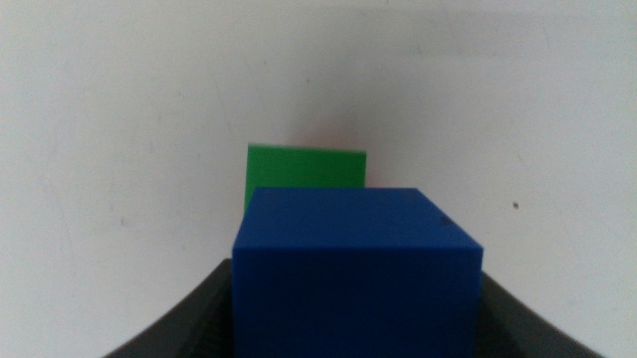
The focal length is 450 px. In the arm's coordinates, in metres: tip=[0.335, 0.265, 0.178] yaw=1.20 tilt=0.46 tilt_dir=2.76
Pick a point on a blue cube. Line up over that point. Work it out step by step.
Blue cube: pixel (356, 263)
Going straight down, the gripper lands at: (339, 302)
Offset right in the image ≈ 0.003 m
Offset up in the image ≈ 0.012 m
Image right, in the arm's axes = (cos(yaw), sin(yaw)) = (cos(1.20), sin(1.20)) = (0.362, 0.932)
Image up, in the arm's axes = (-sin(yaw), cos(yaw)) = (-0.932, 0.362)
Move = offset right · image right + offset up · image up = 0.003 · (0.362, 0.932) + 0.012 · (-0.932, 0.362) = (-0.010, 0.007) m
New position = tip + move = (0.335, 0.265) + (-0.010, 0.007) = (0.325, 0.272) m
Length of the move = √((-0.010)² + 0.007²) = 0.012 m
Lined up to begin with (within 0.02 m)? 0.012 < 0.02, so yes
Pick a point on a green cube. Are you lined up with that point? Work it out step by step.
Green cube: pixel (284, 167)
Going straight down, the gripper lands at: (339, 302)
Offset right in the image ≈ -0.021 m
Offset up in the image ≈ 0.048 m
Image right, in the arm's axes = (cos(yaw), sin(yaw)) = (cos(1.20), sin(1.20)) = (0.362, 0.932)
Image up, in the arm's axes = (-sin(yaw), cos(yaw)) = (-0.932, 0.362)
Move = offset right · image right + offset up · image up = -0.021 · (0.362, 0.932) + 0.048 · (-0.932, 0.362) = (-0.052, -0.002) m
New position = tip + move = (0.335, 0.265) + (-0.052, -0.002) = (0.283, 0.263) m
Length of the move = √((-0.052)² + (-0.002)²) = 0.052 m
Lined up (within 0.02 m)? 0.052 ≥ 0.02, so no
